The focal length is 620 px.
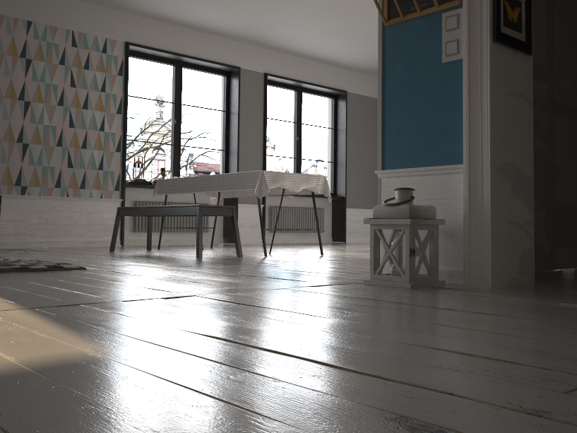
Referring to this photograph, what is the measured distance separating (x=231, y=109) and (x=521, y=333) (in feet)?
26.1

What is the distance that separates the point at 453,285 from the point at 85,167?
18.8ft

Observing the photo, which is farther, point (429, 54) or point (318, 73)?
point (318, 73)

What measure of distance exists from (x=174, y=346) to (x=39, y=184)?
21.1 ft

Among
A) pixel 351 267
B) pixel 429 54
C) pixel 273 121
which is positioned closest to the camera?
pixel 429 54

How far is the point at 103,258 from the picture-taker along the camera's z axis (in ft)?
16.9

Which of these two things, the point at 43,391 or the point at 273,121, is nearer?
the point at 43,391

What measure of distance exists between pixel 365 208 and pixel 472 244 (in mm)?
8097

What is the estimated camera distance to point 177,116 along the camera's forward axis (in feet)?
28.9

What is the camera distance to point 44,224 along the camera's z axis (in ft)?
24.1

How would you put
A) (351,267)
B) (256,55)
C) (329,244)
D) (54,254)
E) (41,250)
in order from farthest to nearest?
(329,244) → (256,55) → (41,250) → (54,254) → (351,267)

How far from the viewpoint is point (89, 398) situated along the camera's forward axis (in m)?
1.03

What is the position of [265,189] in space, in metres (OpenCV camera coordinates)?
(-0.20, -0.24, 5.59)

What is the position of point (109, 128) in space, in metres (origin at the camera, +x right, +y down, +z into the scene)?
(-2.25, -1.11, 7.88)

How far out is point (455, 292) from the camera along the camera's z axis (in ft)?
8.96

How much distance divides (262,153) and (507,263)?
22.2 feet

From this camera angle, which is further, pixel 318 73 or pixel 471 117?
pixel 318 73

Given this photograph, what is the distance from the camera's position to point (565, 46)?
14.6ft

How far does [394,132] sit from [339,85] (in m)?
7.46

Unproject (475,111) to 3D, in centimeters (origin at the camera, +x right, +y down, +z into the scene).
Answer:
(90, -50, 298)

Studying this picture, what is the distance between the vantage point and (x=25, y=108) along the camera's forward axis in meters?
7.21

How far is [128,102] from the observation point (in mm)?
41705

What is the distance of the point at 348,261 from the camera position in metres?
5.07
